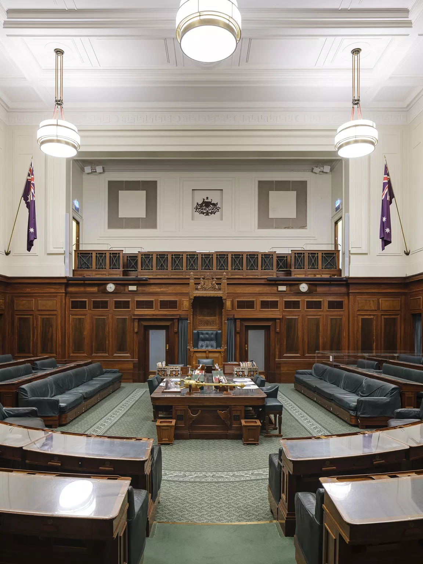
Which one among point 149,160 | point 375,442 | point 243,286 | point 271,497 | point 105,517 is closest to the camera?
point 105,517

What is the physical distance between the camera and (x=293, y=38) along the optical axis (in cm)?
1034

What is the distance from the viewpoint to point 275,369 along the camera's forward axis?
12.9m

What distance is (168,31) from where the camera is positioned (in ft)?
32.7

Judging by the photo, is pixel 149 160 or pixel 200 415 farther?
pixel 149 160

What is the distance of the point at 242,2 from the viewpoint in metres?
9.25

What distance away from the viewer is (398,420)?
5793 mm

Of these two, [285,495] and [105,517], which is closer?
[105,517]

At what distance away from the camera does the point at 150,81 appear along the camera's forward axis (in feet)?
40.0

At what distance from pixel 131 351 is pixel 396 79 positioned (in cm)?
1132

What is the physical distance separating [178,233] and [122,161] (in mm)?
3557

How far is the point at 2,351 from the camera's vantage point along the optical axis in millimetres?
12773

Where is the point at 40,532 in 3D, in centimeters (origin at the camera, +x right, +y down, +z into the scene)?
(-79, 115, 189)

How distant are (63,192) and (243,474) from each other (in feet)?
36.7

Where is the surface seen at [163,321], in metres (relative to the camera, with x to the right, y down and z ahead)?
(-1.55, 1.28, 13.21)

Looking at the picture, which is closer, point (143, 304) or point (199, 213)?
point (143, 304)

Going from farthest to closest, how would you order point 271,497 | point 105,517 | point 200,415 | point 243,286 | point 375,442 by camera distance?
point 243,286 → point 200,415 → point 271,497 → point 375,442 → point 105,517

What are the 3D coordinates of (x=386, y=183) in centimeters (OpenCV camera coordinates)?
(509, -287, 1191)

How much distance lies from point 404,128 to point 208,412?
37.8 ft

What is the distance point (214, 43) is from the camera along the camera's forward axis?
5461 mm

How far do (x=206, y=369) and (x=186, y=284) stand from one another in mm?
3439

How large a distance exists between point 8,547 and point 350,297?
12.2 m

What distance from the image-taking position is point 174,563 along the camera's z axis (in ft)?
9.64
